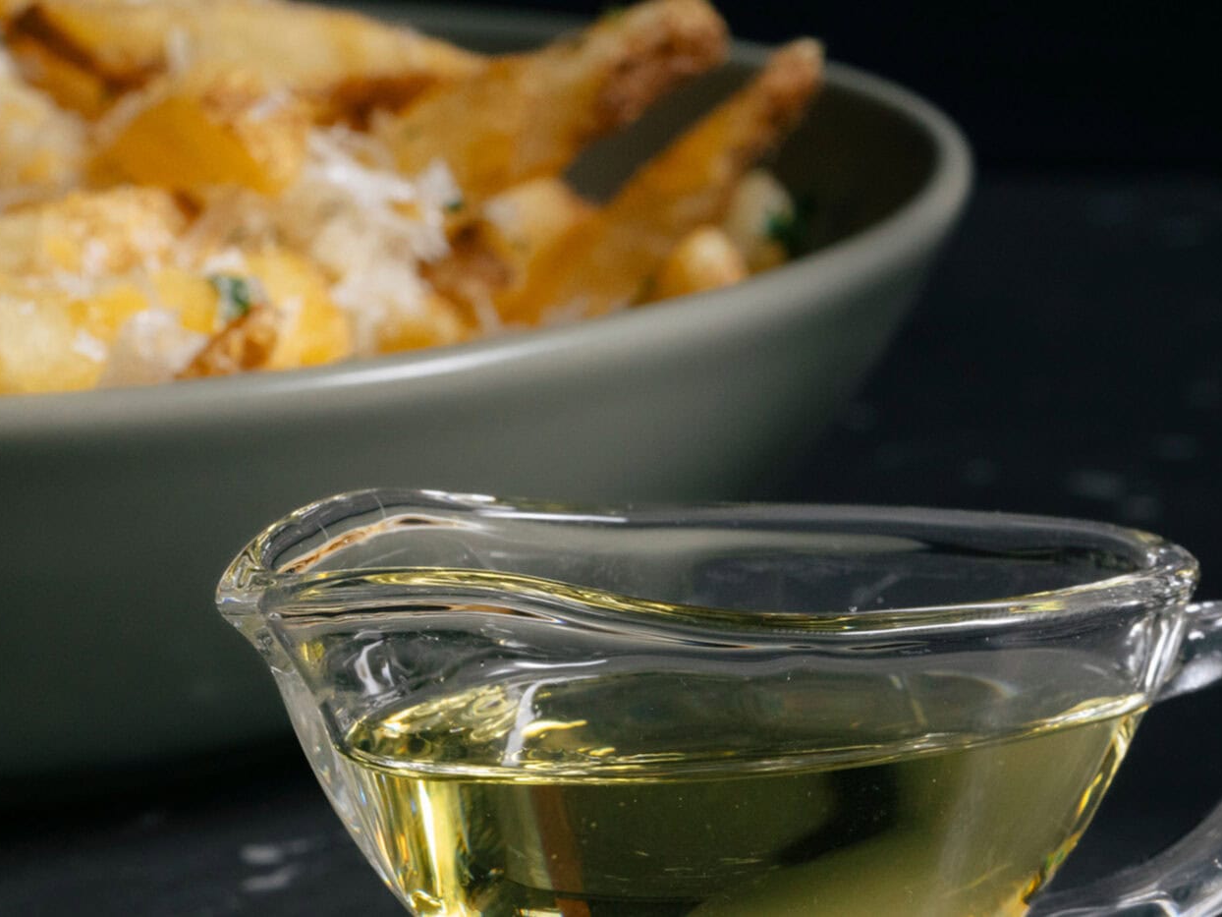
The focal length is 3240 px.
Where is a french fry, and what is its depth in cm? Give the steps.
Location: (669, 195)
Edges: (519, 323), (823, 54)
Apparent size = sqrt((823 - 519)^2 + (323 - 54)^2) = 406 px
True size: about 5.4 cm
Distance from the camera = focal length * true size / apparent size = 3240 * 5.4 / 406 = 43.1 cm
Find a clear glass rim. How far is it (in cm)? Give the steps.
Location: (423, 504)
Edges: (235, 557), (1193, 573)
Apparent size = sqrt((1193 - 235)^2 + (573 - 557)^2) = 958 px
True size: about 9.1 cm
Distance from the camera = focal length * true size / apparent size = 3240 * 9.1 / 958 = 30.8 cm
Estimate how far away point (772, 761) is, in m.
0.307
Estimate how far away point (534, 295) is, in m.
0.414
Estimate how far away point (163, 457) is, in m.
0.338
